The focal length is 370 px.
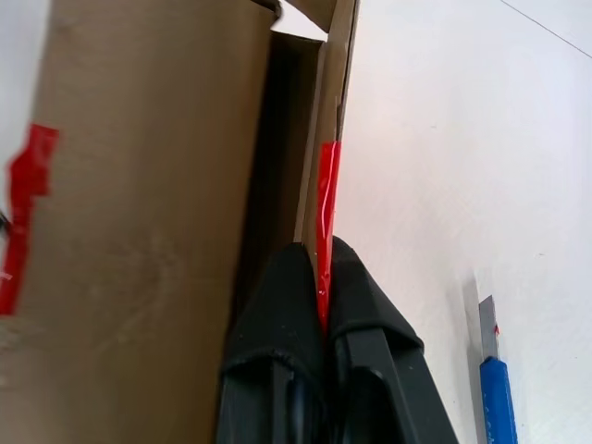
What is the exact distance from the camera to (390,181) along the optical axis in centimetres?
21.5

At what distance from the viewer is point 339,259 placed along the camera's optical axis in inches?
2.88

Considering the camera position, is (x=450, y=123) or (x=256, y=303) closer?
(x=256, y=303)

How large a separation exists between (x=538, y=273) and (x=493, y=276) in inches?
1.11

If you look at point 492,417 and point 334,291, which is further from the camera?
point 492,417

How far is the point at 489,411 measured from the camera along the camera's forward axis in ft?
0.615

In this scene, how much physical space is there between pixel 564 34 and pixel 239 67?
0.238 meters

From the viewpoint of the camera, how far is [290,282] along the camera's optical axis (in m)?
0.068

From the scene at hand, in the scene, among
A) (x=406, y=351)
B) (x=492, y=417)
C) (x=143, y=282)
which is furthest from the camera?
(x=492, y=417)

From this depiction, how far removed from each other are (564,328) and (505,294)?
39 mm

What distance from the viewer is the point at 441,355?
20.0 cm

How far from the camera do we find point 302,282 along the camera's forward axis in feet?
0.227

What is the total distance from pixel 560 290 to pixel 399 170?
11.7cm

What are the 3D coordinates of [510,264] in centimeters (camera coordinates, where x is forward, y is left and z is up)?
(21.2, -12.9, -2.6)

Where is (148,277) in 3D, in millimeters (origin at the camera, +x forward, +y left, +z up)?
(106, 41, -17)

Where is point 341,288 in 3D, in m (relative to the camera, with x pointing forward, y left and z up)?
(0.066, -0.009, -0.012)

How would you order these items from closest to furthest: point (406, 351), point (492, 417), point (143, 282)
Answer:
point (406, 351) → point (143, 282) → point (492, 417)

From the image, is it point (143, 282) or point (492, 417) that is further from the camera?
point (492, 417)

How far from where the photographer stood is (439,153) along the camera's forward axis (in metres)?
0.220

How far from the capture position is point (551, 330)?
0.207 m

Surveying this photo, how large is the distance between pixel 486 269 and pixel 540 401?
76 mm

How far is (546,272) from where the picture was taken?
21.3 centimetres

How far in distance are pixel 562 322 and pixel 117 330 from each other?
0.233 meters
